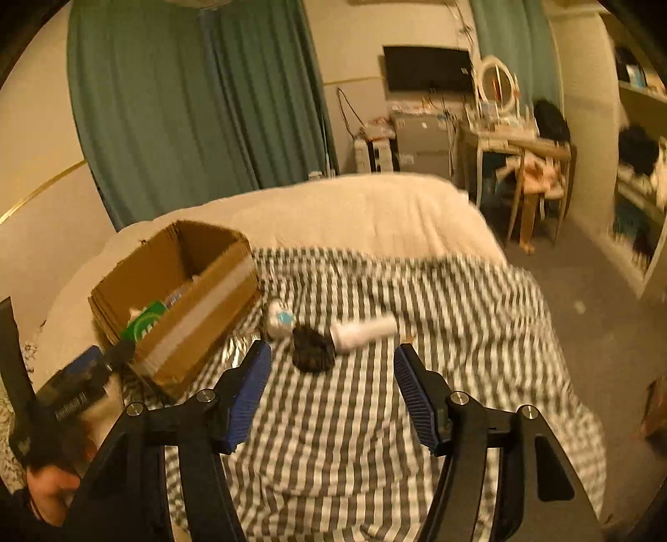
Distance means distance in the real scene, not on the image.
How far is it from the point at 119,269 over to the point at 359,306? Reply in plain English.
Answer: The Euclidean distance from the point at 119,269 to the point at 359,306 measures 47.3 centimetres.
Which lies at a shorter distance from the camera: the point at 119,269 or the point at 314,146? Reply in plain English.
Answer: Of the point at 119,269 and the point at 314,146, the lower depth value goes to the point at 119,269.
Find the distance between the point at 243,302 and the point at 430,248. Reply in plain English.
Answer: From the point at 243,302 to the point at 430,248 it is 36.1 centimetres.
Is the point at 430,248 further away from the camera than the point at 440,124? Reply YES or NO.
Answer: NO.
Compare the point at 153,140 with the point at 359,306: which one is closer to the camera? Reply in plain English.
Answer: Of the point at 359,306 and the point at 153,140, the one nearer the lens is the point at 359,306.
Report the depth value at the point at 243,302. Reply in plain English.
Answer: The picture puts the point at 243,302 at a depth of 43.7 centimetres.
